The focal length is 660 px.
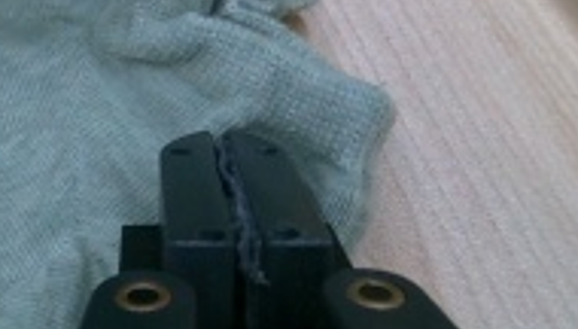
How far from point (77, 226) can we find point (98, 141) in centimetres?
1.4

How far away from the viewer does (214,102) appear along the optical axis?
0.100m

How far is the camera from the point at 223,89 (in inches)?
3.91

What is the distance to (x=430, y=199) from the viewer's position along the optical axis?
12.2 cm

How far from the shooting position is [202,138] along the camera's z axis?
0.090m

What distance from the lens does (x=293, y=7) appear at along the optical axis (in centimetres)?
11.1

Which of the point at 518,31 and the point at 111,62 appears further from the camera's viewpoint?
the point at 518,31

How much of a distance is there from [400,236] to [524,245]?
20 millimetres

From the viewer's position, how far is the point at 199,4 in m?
0.102

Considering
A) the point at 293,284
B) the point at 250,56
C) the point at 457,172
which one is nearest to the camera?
the point at 293,284

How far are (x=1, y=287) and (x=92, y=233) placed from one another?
0.016 meters

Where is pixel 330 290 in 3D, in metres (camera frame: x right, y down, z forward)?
(0.004, 0.012, 0.065)

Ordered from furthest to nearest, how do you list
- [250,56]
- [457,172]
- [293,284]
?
[457,172], [250,56], [293,284]

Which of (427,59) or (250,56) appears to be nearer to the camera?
(250,56)

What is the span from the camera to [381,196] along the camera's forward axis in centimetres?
12.1

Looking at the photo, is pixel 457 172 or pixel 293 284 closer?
pixel 293 284

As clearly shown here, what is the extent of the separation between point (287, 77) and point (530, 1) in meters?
0.064

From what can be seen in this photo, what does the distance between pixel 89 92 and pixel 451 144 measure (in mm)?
65

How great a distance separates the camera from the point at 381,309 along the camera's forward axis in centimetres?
6.3

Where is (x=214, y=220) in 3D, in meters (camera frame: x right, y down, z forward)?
(-0.008, 0.006, 0.071)

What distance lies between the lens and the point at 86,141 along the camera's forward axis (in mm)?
101

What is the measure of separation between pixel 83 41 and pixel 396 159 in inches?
2.31

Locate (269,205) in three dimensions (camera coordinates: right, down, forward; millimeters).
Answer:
(-2, 4, 74)
